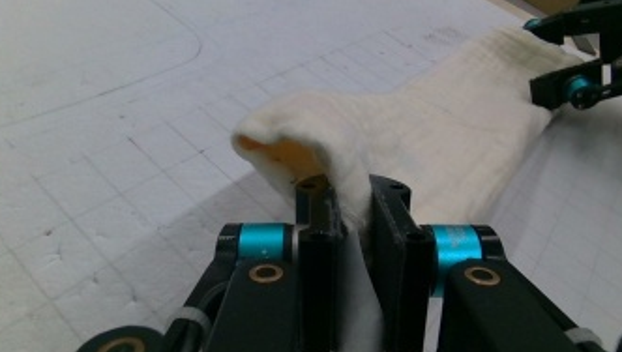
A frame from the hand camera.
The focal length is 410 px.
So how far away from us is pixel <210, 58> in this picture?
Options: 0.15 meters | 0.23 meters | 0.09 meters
0.23 meters
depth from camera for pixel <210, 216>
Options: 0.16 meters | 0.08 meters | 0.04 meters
0.16 meters
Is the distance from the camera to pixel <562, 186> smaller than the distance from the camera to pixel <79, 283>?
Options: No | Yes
No
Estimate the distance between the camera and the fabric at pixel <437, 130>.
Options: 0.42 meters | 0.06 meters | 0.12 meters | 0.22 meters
0.22 meters
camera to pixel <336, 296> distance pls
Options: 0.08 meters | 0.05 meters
0.08 meters
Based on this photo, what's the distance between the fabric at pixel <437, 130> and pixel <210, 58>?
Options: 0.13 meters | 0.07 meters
0.13 meters
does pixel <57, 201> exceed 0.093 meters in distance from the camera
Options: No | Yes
Yes
